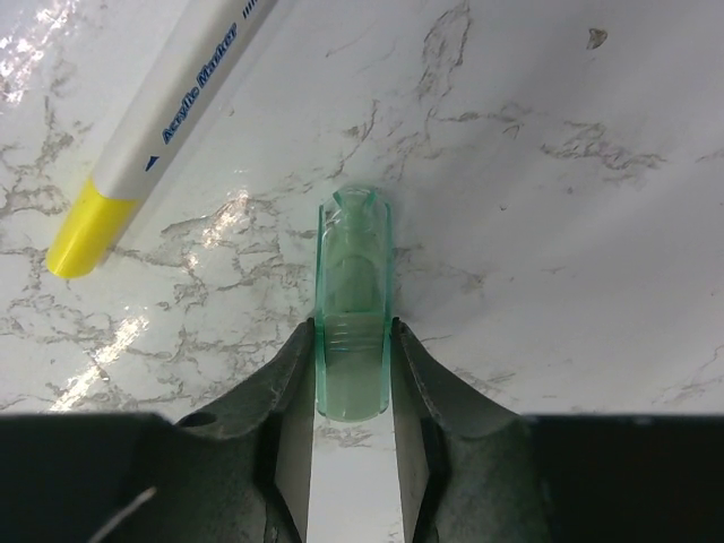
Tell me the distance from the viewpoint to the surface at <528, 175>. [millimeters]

131 mm

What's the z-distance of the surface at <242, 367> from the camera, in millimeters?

158 mm

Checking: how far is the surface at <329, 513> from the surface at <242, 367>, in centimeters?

9.9 cm

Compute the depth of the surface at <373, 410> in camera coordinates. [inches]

6.0 in

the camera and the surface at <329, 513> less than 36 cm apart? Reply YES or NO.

YES

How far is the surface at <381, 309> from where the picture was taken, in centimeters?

13.7 cm

